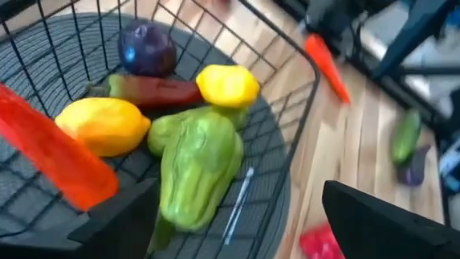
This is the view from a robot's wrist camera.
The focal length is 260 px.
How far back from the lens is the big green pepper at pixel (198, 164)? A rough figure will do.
8 inches
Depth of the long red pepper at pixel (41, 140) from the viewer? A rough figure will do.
7 inches
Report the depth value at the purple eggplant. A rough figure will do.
11 inches
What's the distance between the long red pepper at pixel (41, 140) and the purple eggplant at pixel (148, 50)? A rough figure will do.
6 inches
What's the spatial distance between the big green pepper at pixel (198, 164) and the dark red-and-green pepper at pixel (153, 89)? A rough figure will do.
5 inches
